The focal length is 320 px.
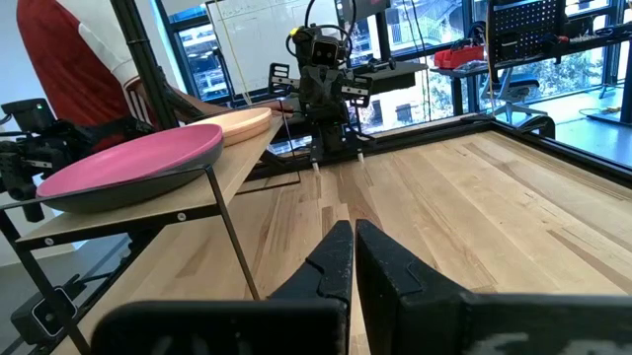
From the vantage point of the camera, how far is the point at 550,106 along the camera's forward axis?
11.398ft

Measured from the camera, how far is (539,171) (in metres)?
0.514

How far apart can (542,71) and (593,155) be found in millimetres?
3732

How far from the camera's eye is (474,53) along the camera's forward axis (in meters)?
2.519

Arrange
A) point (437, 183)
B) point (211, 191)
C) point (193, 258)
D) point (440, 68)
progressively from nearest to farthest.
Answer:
point (211, 191), point (193, 258), point (437, 183), point (440, 68)

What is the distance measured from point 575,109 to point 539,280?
13.106ft

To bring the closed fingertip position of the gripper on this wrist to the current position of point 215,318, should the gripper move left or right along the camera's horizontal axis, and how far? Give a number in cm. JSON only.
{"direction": "left", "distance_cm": 2.2}

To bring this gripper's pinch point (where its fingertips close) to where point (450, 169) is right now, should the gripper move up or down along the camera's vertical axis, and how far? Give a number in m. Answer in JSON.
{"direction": "up", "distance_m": 0.036}

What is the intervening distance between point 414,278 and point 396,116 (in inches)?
131.36

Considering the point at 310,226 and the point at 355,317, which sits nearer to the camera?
the point at 355,317

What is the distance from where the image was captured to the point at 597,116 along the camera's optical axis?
10.210 ft

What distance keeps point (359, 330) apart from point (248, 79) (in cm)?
322.3

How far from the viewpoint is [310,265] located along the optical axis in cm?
7.1

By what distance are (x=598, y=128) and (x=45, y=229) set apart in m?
3.881

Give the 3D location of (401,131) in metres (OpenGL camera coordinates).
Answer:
(0.212, 0.125, -0.852)

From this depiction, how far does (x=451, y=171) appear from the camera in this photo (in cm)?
58.4

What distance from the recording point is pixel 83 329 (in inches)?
15.20

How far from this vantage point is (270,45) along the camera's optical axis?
3078 mm

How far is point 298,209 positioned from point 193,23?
136.62 inches

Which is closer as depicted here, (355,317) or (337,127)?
(355,317)

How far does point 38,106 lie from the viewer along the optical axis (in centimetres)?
77.2

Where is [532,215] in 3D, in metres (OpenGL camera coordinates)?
(0.271, -0.047, -0.409)

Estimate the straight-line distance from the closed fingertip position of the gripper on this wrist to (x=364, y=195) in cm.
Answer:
46.5

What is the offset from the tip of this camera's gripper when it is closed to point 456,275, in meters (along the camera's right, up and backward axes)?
(0.133, -0.085, -0.230)

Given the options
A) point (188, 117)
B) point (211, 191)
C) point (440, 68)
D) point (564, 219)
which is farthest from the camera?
point (440, 68)

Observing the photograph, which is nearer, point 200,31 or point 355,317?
point 355,317

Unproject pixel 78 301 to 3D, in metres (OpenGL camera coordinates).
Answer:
(-0.339, -0.171, -0.442)
